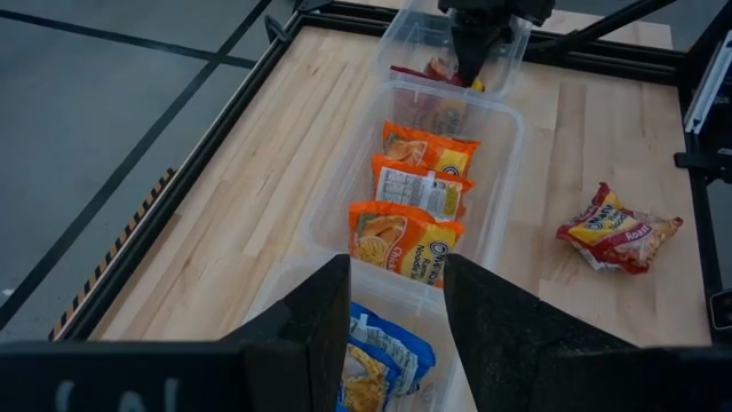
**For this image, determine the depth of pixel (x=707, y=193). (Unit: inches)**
approx. 21.2 in

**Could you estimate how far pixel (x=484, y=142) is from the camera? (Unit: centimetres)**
approx. 48.8 cm

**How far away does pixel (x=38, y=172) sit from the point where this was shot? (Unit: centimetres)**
approx. 178.1 cm

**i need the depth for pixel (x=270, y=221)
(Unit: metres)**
approx. 0.546 m

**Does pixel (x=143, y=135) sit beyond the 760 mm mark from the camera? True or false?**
true

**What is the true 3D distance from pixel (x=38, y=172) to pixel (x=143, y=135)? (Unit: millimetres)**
approx. 509 mm

